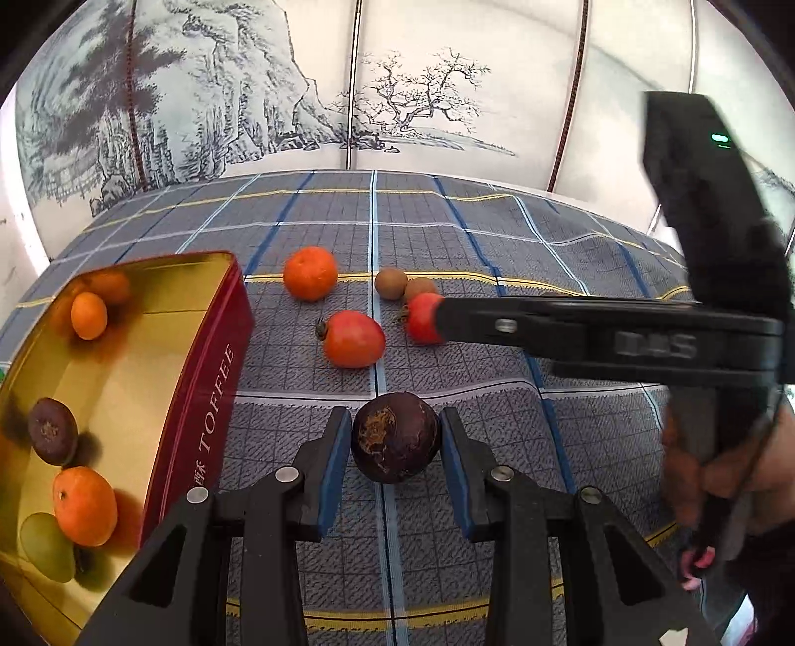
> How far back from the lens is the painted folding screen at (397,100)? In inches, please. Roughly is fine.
Maybe 19 inches.
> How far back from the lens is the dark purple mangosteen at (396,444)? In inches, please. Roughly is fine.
Maybe 4 inches.
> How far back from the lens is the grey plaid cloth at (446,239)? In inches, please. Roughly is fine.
Maybe 12 inches.
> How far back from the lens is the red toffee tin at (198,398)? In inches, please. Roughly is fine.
Maybe 4 inches.
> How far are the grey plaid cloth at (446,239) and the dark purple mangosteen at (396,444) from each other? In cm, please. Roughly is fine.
Best guess: 24 centimetres.
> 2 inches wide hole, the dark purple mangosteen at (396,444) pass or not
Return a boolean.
true
